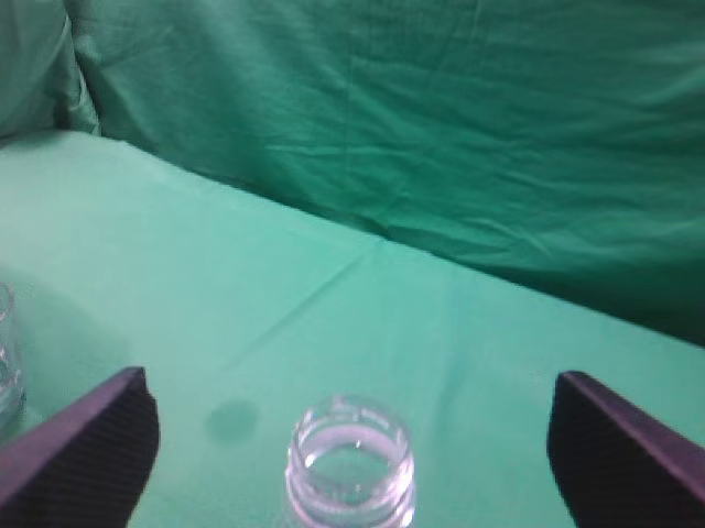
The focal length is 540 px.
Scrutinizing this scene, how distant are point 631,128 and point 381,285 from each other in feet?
0.85

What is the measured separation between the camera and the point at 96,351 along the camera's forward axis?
16.16 inches

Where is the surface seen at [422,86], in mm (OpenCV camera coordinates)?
(68, -160, 547)

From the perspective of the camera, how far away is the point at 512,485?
334 mm

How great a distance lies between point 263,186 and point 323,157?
4.08 inches

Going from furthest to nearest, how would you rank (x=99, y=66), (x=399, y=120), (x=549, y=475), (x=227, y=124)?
(x=99, y=66), (x=227, y=124), (x=399, y=120), (x=549, y=475)

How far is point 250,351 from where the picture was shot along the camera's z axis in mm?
423

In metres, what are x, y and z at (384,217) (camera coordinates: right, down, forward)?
(0.035, -0.032, 0.624)

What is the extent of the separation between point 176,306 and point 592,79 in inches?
16.01

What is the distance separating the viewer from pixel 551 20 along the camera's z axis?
1.530 ft

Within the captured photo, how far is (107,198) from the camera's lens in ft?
2.11

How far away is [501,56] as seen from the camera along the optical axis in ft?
1.63

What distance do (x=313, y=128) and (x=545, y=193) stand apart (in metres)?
0.27

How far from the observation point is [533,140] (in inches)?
20.12

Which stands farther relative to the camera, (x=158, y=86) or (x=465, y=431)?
(x=158, y=86)

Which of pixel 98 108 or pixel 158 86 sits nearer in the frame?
pixel 158 86

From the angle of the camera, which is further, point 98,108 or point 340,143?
point 98,108

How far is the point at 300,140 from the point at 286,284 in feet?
0.69

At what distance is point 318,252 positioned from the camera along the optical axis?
56.8 centimetres

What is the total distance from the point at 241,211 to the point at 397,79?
0.770 ft

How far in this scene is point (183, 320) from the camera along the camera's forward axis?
1.479 feet

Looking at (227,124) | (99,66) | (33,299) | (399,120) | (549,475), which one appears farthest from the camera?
(99,66)

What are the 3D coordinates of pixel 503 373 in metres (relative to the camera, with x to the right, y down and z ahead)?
(0.115, 0.100, 0.420)
